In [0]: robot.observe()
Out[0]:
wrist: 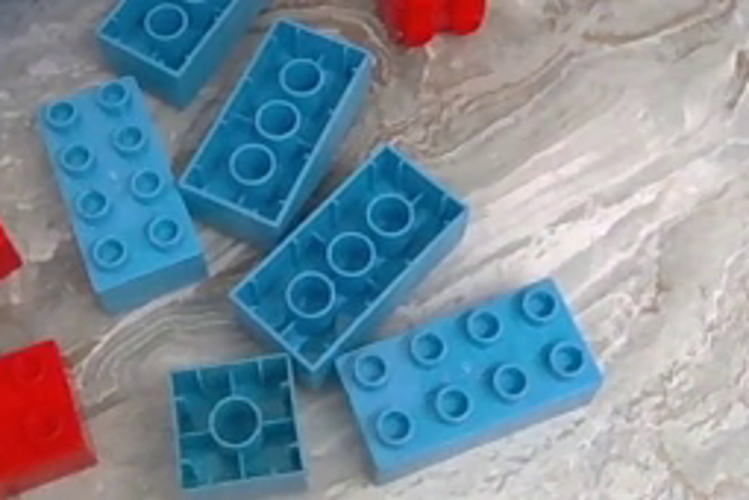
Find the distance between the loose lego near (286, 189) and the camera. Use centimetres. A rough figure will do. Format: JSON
{"result_cm": 33}
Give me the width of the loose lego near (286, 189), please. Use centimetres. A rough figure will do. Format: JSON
{"result_cm": 4}
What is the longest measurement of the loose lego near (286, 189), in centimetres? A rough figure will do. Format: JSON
{"result_cm": 7}
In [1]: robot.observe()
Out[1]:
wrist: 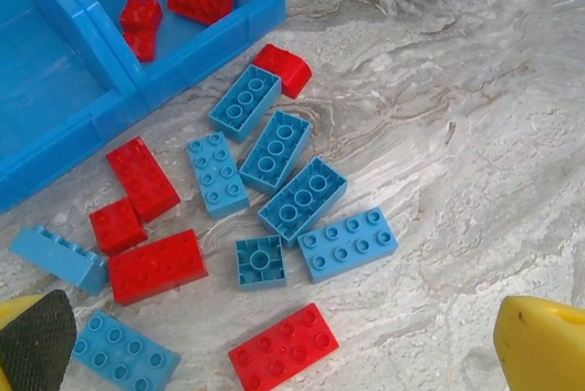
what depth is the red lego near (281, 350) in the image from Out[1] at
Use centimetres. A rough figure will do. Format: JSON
{"result_cm": 27}
